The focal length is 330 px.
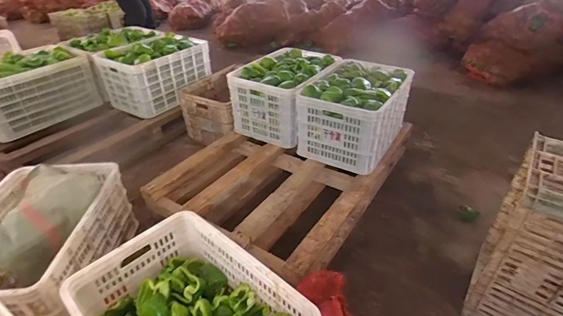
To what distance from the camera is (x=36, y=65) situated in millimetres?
1566

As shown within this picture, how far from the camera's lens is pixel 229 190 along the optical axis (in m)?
1.311

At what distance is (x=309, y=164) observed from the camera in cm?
142.0

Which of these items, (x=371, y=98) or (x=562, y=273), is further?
(x=371, y=98)

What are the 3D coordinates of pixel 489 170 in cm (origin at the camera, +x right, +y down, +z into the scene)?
(106.6, 6.7, 163.8)

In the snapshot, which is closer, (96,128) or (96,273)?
(96,273)

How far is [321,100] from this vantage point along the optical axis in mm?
1264

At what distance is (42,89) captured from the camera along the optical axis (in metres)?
1.540

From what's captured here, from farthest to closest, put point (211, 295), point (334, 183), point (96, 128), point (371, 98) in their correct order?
point (96, 128) > point (334, 183) > point (371, 98) > point (211, 295)

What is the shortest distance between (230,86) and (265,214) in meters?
0.644

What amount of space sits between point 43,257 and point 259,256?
0.579 meters

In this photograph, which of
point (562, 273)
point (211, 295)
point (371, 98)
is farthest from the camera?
point (371, 98)

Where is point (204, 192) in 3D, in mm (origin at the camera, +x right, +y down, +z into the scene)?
(-285, 130, 1235)

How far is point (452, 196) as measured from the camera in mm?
1421

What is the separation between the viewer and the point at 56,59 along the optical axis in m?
1.626

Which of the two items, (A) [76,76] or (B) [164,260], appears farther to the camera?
(A) [76,76]

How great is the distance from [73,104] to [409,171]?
1697mm

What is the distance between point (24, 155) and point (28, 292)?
0.868m

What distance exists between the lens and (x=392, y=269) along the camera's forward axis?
1.090 meters

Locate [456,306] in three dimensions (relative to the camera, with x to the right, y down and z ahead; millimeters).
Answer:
(520, 444, 948)

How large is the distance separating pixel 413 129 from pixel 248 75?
3.175 ft

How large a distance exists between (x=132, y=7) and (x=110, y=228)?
1768 mm

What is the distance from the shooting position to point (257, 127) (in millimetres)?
1521
